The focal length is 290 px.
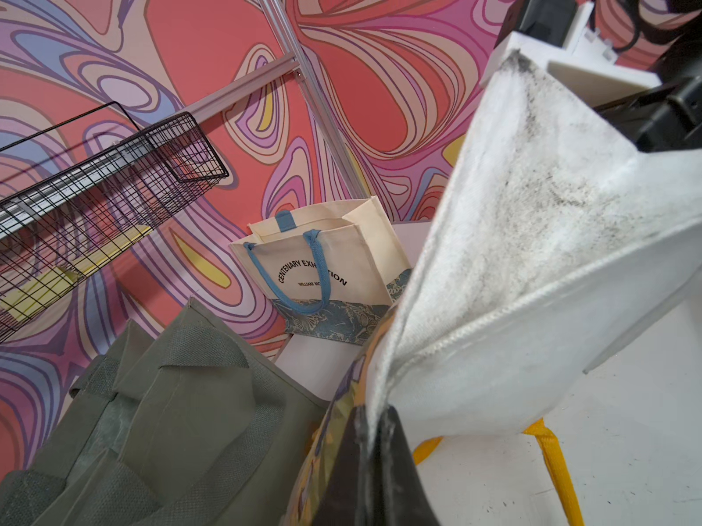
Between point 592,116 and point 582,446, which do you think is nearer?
point 592,116

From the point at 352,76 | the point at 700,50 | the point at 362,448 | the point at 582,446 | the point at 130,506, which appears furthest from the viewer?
the point at 352,76

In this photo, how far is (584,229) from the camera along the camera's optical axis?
10.0 centimetres

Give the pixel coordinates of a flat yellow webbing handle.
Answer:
[555, 469]

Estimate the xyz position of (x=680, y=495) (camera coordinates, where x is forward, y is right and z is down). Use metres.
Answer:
(0.265, 0.318, 0.210)

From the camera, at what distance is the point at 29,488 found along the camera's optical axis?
0.256m

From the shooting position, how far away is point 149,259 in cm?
54.1

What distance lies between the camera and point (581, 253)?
10.1cm

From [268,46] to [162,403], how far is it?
0.729 meters

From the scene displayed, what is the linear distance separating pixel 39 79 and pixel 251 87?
314 millimetres

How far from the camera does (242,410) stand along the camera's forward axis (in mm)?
342

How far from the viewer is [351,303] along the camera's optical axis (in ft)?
1.809

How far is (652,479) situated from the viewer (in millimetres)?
280

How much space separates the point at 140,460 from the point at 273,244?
347mm

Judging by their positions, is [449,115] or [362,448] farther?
[449,115]

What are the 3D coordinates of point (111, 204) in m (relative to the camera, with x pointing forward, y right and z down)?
(0.493, -0.379, -0.087)

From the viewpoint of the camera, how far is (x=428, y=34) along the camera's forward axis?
1.847 feet

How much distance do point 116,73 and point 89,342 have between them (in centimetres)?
40.4
